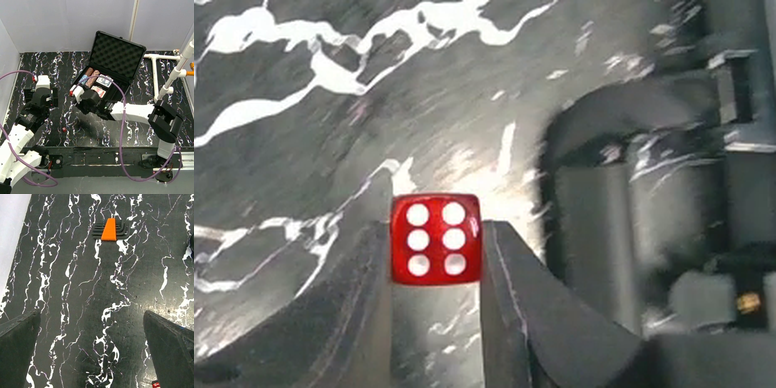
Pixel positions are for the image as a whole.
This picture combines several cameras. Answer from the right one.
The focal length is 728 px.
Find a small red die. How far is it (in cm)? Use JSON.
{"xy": [436, 236], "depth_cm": 13.8}
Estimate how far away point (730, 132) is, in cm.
20.6
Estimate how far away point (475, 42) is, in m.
0.249
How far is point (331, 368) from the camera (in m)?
0.075
